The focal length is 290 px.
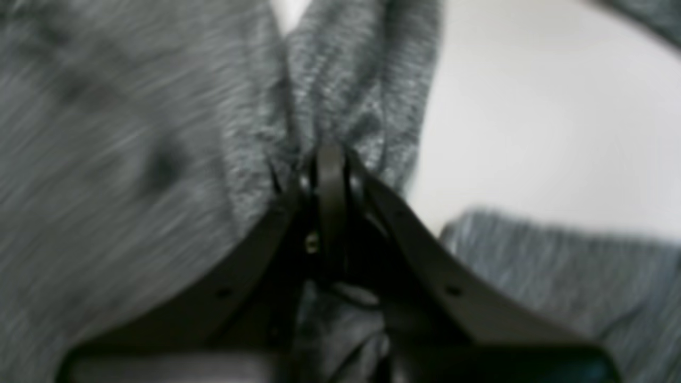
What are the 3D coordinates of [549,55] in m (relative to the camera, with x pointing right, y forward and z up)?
(0.096, 0.134, 0.063)

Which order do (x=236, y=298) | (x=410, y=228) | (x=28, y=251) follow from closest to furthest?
(x=236, y=298), (x=410, y=228), (x=28, y=251)

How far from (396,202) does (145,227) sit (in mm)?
114

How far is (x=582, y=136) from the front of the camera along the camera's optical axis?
13.0 centimetres

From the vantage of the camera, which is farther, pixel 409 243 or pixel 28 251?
pixel 28 251

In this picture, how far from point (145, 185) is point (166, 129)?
28 millimetres

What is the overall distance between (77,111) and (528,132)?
21.0cm

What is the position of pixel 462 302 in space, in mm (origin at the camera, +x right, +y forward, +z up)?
(22, 54, -20)

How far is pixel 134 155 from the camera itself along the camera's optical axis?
134mm

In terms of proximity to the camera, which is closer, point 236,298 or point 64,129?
point 236,298

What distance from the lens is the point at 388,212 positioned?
0.271 ft

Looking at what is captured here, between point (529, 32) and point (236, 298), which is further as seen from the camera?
point (529, 32)

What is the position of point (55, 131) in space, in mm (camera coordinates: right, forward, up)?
(-134, 135, 28)

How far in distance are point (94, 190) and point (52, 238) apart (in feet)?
0.089

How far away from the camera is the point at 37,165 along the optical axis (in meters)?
0.133

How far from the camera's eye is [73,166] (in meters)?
0.133

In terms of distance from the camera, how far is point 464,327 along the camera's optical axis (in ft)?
0.156

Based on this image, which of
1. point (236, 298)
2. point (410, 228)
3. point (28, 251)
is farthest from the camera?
point (28, 251)

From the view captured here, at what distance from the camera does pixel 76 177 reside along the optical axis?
0.133 meters

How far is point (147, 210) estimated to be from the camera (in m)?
0.131

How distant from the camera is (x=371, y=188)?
9.3cm

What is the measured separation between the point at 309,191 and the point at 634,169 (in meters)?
0.145

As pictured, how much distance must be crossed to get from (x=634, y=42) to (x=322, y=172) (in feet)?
0.527
